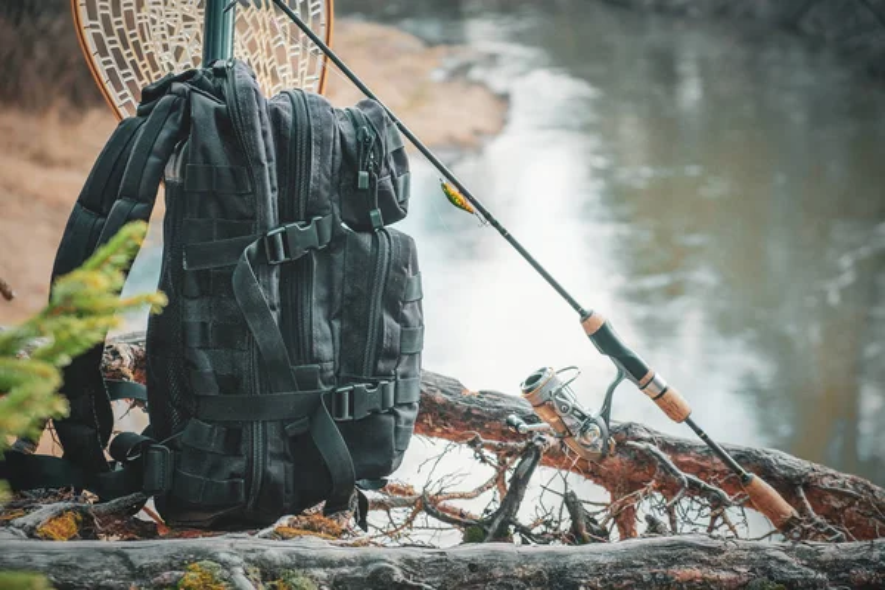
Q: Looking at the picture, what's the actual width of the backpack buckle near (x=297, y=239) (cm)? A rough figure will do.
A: 3
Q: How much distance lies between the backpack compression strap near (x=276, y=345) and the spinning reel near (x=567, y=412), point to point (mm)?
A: 331
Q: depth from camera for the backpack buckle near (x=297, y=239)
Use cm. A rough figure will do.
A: 133
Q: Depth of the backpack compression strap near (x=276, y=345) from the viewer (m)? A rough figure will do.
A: 1.33
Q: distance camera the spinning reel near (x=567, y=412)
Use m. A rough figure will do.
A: 1.50
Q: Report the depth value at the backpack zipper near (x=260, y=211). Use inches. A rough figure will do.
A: 52
